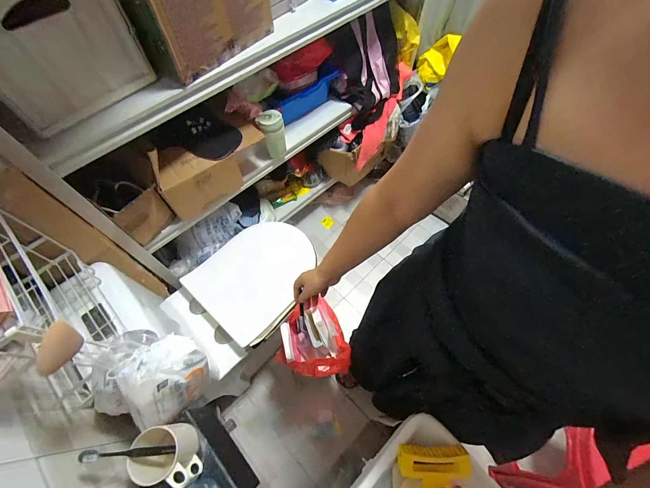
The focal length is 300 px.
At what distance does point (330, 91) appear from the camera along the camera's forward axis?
115.4 cm

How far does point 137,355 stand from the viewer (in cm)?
52.3

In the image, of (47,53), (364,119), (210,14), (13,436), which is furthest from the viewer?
(364,119)

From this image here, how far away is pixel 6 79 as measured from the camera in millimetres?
552

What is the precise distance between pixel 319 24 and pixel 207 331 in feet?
3.293

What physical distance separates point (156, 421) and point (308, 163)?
104.6 cm

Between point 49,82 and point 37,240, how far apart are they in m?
0.310

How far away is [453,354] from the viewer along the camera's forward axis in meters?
0.539

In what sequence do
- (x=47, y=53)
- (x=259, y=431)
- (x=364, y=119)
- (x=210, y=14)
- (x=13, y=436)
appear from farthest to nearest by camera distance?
1. (x=364, y=119)
2. (x=259, y=431)
3. (x=210, y=14)
4. (x=47, y=53)
5. (x=13, y=436)

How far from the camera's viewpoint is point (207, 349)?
0.936 metres

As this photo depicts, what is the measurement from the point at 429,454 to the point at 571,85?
0.506 m

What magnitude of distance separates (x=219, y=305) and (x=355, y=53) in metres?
1.024

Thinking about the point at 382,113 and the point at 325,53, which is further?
the point at 382,113

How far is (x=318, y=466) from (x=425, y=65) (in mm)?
1680

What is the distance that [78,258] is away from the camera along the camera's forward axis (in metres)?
0.672

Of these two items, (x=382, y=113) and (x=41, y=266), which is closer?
(x=41, y=266)

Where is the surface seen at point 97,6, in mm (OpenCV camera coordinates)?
(-422, -440, 552)

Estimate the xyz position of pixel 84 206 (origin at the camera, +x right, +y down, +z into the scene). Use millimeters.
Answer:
(-577, -90, 714)

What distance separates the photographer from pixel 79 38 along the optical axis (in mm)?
568

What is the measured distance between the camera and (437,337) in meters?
0.559

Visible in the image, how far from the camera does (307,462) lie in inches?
41.43

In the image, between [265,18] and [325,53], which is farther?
[325,53]

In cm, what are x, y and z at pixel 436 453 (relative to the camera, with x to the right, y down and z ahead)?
(17.3, 32.5, 46.1)
